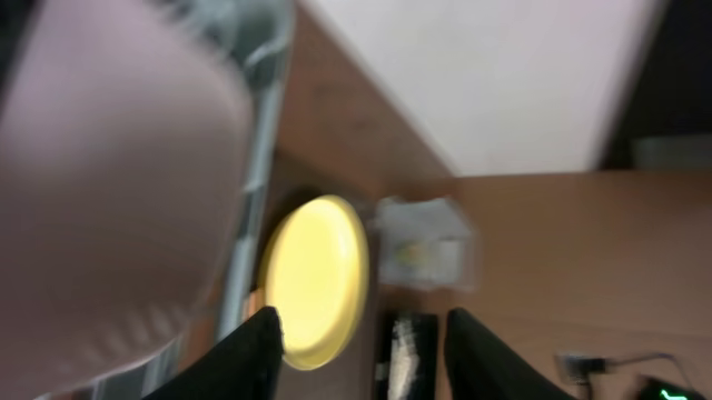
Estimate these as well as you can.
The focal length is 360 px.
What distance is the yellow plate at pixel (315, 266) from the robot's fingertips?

around 34.7 centimeters

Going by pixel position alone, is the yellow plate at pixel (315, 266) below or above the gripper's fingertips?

above

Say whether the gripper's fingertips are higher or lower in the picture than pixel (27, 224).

lower

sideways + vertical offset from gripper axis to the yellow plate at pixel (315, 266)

left: 5.2 centimeters, then down: 19.0 centimeters

